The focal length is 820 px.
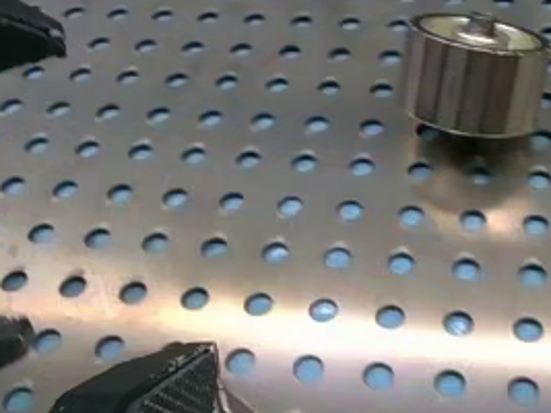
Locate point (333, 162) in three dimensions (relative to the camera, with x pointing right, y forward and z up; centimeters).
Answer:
(1.7, 24.3, 1.3)

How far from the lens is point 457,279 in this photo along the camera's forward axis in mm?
207

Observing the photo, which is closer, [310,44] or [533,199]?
[533,199]

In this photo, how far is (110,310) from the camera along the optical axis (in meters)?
0.22

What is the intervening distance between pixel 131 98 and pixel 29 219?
0.06m

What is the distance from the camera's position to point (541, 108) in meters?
0.24

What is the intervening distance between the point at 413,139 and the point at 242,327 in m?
0.08

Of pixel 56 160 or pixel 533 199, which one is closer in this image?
pixel 533 199

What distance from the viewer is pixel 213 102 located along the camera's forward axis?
0.887ft

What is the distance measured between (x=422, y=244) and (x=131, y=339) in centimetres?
7.9

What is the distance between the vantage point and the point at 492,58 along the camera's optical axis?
8.44 inches

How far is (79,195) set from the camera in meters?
0.25

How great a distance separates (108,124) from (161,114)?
0.02 meters

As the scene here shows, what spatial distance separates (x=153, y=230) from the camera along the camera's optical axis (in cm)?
23.7

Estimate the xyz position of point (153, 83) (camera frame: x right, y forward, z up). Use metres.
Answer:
(-0.039, 0.282, 0.040)

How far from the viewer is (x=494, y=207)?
8.69 inches

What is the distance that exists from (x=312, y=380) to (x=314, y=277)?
31 millimetres

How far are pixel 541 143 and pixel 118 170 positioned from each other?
0.13 metres

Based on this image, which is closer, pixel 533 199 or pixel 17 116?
pixel 533 199

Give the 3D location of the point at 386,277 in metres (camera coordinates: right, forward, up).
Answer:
(0.029, 0.211, -0.019)

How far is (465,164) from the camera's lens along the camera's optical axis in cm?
23.4
